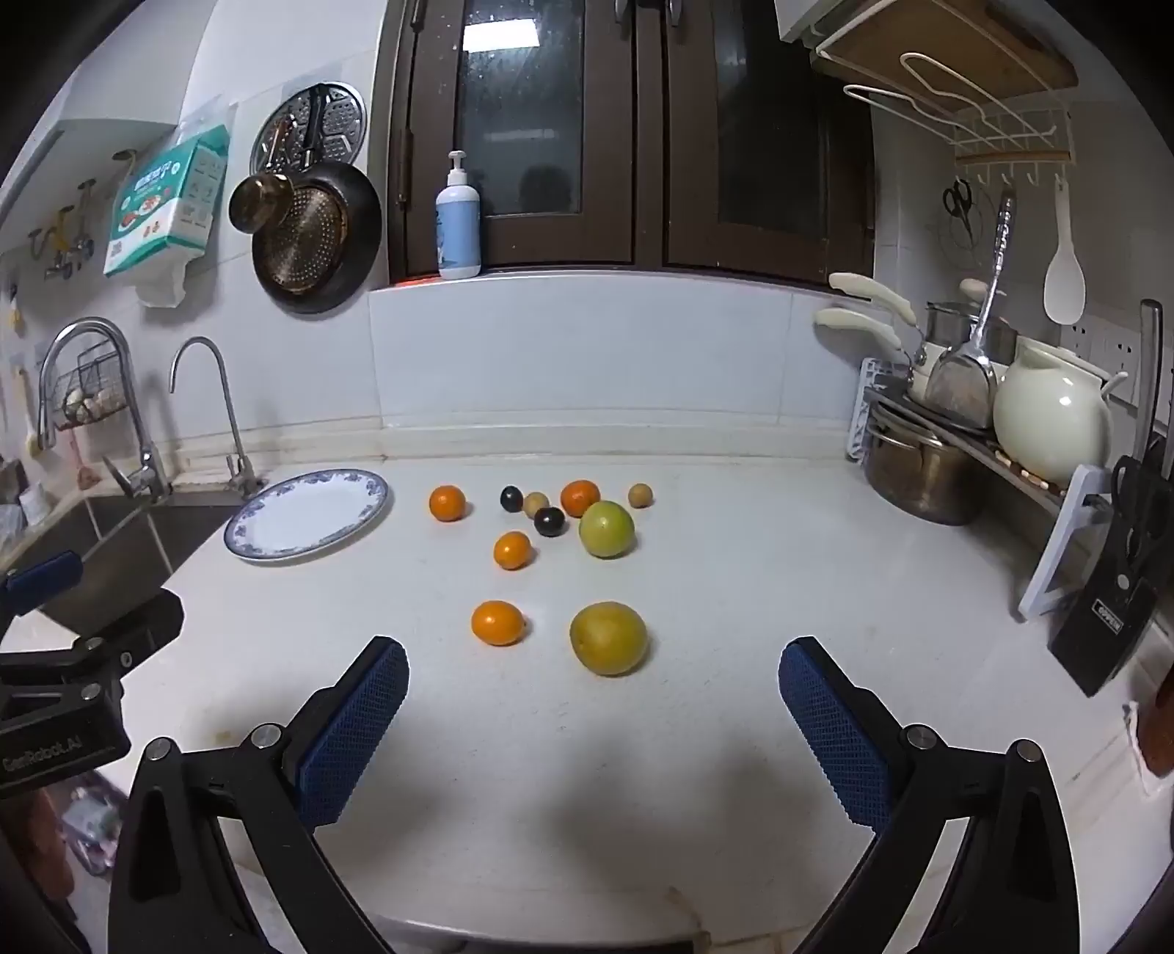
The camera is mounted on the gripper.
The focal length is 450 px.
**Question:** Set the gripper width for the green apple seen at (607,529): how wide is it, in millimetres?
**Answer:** 50 mm.

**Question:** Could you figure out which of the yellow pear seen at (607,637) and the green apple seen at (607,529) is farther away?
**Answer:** The green apple.

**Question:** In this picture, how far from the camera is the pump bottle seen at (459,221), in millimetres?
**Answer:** 495 mm.

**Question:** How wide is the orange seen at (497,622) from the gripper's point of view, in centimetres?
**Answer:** 4.2 cm.

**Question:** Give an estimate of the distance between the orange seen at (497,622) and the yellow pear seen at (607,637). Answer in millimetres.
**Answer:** 83 mm.

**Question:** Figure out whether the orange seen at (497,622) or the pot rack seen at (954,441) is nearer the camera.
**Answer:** The orange.

